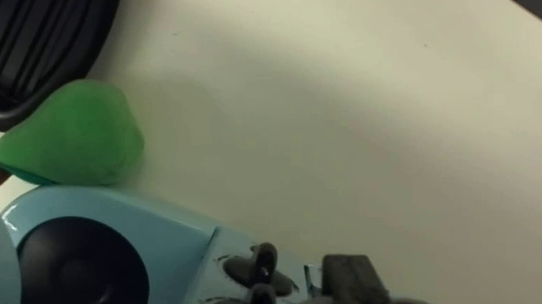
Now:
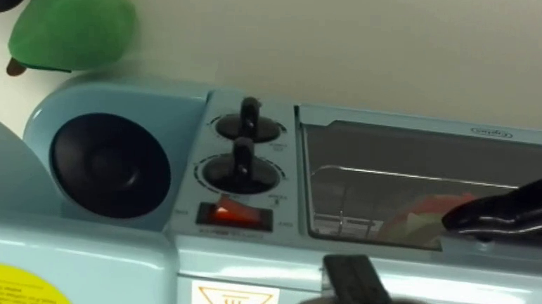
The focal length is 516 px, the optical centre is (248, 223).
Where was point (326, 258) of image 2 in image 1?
on the gripper
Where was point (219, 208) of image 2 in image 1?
out of view
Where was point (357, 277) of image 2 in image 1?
on the gripper
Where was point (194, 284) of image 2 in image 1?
out of view
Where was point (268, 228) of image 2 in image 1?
out of view
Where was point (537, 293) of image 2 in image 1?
out of view
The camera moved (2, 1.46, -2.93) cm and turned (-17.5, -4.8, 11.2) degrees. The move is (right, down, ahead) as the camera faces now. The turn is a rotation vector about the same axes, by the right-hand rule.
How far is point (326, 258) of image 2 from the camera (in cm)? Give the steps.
In image 1: it moves with the camera, so can't triangulate
Depth ≈ 16.5 cm
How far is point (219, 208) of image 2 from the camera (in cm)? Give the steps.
In image 1: out of view, so can't triangulate
Depth ≈ 21.2 cm
